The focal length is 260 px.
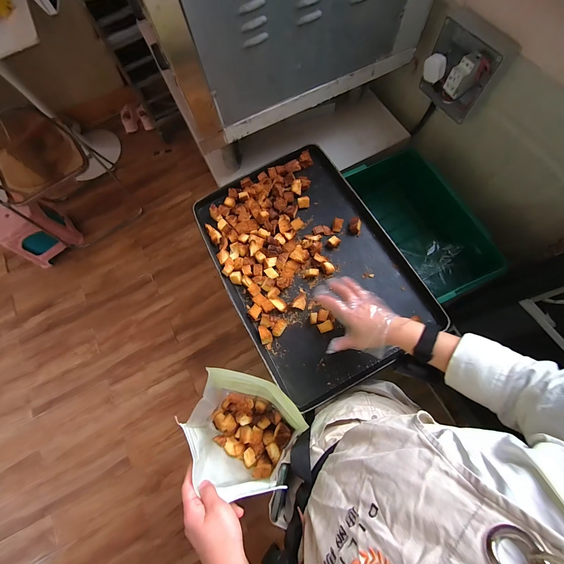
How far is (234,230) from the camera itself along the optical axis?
0.672 m

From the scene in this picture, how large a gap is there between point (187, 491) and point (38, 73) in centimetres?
203.7

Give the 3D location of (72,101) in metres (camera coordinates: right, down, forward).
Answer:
(-1.228, -1.062, 1.521)

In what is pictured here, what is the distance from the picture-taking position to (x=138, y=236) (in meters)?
1.523

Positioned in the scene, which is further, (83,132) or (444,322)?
(83,132)

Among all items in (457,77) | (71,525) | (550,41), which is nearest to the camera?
(550,41)

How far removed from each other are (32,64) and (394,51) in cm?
176.0

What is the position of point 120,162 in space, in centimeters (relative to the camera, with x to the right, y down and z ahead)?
(-104.5, -77.5, 167.7)

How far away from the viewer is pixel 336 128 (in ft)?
2.720

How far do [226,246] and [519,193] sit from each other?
736 mm

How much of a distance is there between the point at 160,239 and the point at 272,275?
1138mm

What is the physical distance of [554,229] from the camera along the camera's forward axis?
59.7cm

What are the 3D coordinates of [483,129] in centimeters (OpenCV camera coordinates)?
(50.2, -37.9, 64.4)

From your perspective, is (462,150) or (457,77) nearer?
(457,77)

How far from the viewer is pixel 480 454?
0.224m

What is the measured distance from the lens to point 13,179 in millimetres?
1376

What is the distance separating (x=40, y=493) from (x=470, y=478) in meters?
1.805

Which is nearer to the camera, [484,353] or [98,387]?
[484,353]

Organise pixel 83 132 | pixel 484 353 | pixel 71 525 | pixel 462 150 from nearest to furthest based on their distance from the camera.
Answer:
1. pixel 484 353
2. pixel 462 150
3. pixel 71 525
4. pixel 83 132

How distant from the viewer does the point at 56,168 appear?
1522 mm

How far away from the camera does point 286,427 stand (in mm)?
554

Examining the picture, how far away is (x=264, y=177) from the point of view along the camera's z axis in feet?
2.346

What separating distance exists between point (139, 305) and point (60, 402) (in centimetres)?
57.0
